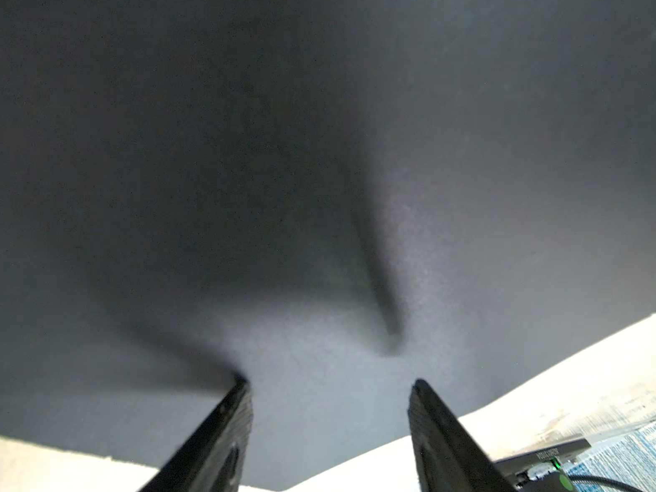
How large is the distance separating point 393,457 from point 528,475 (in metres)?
0.298

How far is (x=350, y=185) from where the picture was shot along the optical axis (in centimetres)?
6.3

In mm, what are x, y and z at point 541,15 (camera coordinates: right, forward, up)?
(38, 48, 39)

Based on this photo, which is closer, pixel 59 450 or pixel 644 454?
pixel 59 450

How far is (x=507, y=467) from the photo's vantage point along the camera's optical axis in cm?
34.4

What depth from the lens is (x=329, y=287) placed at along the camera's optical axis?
82mm

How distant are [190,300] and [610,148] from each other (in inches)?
4.48

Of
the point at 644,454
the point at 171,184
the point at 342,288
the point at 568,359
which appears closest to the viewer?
the point at 171,184

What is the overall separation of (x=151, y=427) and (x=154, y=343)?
0.148ft

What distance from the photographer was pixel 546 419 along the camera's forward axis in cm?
25.0

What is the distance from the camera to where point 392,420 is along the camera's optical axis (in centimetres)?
15.2

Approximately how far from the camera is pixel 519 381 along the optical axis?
0.546 ft

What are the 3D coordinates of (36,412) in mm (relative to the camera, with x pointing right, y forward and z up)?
(-86, 85, -46)

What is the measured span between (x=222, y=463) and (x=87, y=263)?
0.170 feet

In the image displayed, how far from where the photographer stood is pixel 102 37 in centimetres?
4.1

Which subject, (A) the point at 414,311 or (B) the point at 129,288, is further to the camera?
(A) the point at 414,311

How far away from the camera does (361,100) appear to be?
0.170ft

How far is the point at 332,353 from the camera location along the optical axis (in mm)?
102

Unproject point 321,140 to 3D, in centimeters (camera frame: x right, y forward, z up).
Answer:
(-0.1, 5.6, 2.0)

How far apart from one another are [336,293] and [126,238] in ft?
0.176

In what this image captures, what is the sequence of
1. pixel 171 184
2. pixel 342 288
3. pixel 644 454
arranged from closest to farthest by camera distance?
pixel 171 184 → pixel 342 288 → pixel 644 454

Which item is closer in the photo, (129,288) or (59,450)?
(129,288)
